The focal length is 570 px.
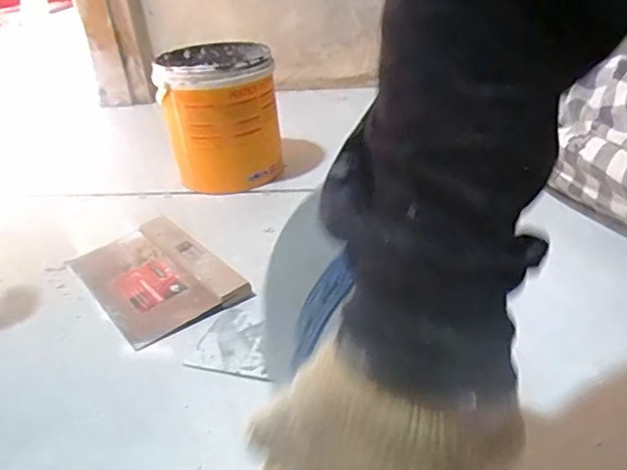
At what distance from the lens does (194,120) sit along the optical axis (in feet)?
2.361

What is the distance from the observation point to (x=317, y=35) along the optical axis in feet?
3.600

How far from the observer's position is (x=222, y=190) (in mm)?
774

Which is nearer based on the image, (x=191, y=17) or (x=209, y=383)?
(x=209, y=383)

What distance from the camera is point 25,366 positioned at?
0.494 metres

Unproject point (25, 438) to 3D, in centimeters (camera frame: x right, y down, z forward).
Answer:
(-20.9, 14.8, 43.0)

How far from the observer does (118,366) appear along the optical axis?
1.588ft

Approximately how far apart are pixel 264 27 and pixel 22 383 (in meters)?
0.891

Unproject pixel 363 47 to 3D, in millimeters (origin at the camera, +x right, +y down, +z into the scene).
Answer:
(98, -367, 1112)

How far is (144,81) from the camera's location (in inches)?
46.91

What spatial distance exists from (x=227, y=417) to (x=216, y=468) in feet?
0.141

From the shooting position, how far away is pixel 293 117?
101.2 cm

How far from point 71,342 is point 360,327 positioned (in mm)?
367

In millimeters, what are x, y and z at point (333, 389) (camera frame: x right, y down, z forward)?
(9, 65, 239)

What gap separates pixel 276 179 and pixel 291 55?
440mm

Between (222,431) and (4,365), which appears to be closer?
(222,431)

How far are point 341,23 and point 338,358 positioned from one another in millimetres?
959

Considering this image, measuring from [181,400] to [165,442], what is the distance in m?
0.039

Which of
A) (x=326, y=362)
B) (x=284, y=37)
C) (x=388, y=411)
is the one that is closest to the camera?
(x=388, y=411)

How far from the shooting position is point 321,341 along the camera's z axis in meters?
0.263

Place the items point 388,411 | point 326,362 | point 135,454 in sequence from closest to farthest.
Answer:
1. point 388,411
2. point 326,362
3. point 135,454

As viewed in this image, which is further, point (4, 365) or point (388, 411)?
point (4, 365)

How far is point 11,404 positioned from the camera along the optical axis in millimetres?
460
